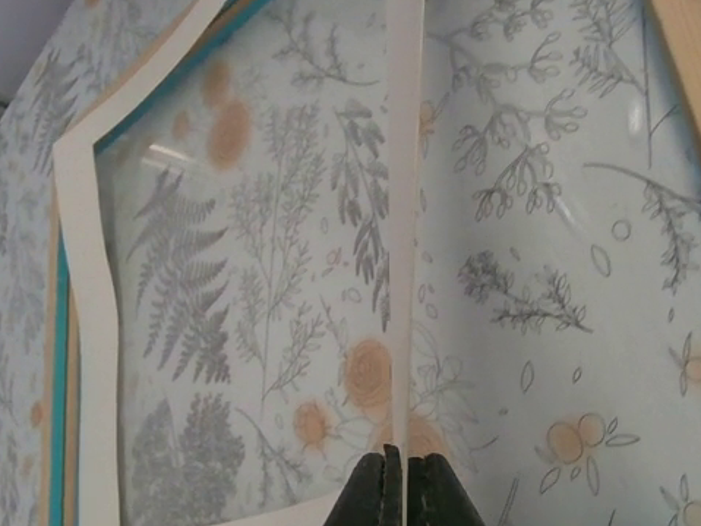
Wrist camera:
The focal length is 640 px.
(1) how far away is the spot at (28, 208) from the camera in this shot
Solution: 0.577 m.
(2) Say the depth of the spot at (117, 516).
Solution: 0.368 m.
(3) depth of the spot at (682, 72)
Solution: 0.168 m.
(4) Let me know the depth of the spot at (338, 246).
Solution: 0.283 m.
(5) closer to camera: the spot at (303, 97) or the spot at (461, 95)?
Solution: The spot at (461, 95).
(6) What's the range from the camera to the spot at (38, 447)?
Solution: 0.475 m.
(7) Could you tell me how far apart the spot at (461, 95) and the spot at (28, 208) really are?
Solution: 0.466 m.
